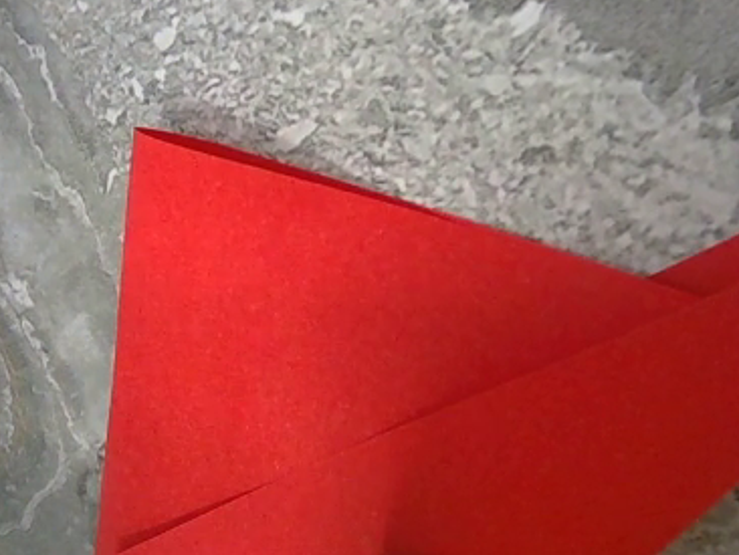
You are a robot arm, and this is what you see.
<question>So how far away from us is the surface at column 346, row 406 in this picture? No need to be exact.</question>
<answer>About 9cm.</answer>
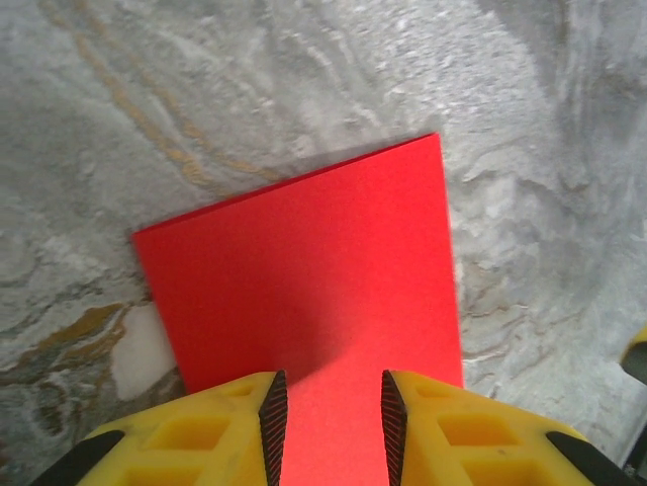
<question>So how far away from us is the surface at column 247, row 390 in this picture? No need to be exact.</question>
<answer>About 8cm.</answer>
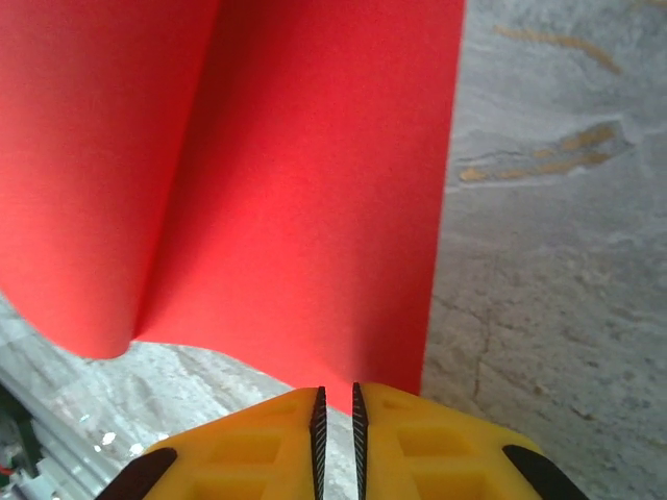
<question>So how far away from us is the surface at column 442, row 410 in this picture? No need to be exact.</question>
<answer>About 8cm.</answer>
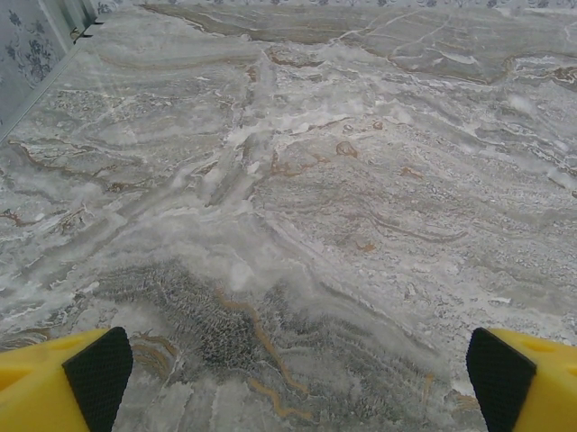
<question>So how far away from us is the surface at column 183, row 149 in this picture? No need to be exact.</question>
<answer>About 24cm.</answer>
